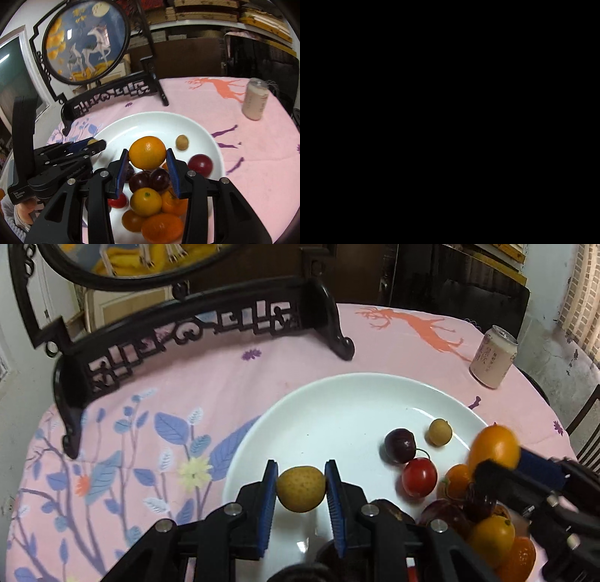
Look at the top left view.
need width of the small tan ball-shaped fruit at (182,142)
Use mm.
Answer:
About 24 mm
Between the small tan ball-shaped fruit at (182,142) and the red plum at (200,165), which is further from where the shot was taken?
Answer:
The small tan ball-shaped fruit
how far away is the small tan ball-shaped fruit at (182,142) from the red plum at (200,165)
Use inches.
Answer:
About 2.4 in
